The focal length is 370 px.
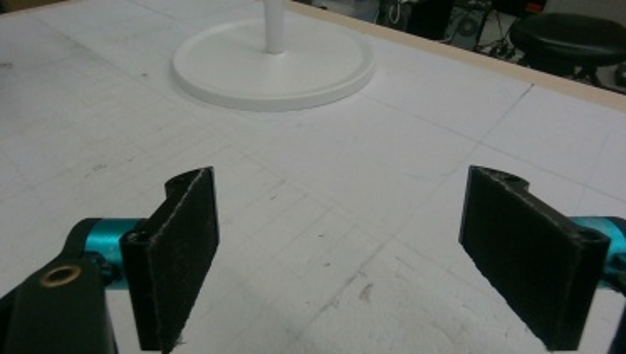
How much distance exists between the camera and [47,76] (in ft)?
1.17

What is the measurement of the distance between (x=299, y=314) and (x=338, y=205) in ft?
0.25

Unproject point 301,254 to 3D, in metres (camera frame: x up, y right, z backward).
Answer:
(-0.042, -0.006, -0.197)

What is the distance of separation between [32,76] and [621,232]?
0.46 meters

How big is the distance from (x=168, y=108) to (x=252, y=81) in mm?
77

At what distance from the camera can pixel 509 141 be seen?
10.99 inches

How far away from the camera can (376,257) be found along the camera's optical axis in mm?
196

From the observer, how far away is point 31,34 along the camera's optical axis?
1.462 feet

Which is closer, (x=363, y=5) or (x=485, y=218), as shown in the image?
(x=485, y=218)

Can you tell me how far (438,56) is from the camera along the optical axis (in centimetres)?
40.2

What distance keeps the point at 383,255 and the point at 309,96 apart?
0.535 ft

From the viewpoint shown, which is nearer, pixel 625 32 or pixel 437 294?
pixel 437 294

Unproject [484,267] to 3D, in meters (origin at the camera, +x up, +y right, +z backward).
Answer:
(-0.024, 0.045, -0.096)

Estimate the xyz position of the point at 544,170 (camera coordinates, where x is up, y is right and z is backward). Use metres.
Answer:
(0.005, 0.159, -0.254)

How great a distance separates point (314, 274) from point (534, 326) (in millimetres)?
120

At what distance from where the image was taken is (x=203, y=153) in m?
0.26

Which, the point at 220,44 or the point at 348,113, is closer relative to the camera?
the point at 348,113

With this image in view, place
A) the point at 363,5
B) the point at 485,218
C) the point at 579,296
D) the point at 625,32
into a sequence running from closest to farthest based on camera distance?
the point at 579,296, the point at 485,218, the point at 625,32, the point at 363,5

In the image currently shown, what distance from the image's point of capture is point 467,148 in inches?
10.73

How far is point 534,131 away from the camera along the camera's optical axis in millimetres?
290

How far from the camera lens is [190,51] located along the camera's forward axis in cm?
37.8

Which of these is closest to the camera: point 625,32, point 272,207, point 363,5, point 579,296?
point 579,296
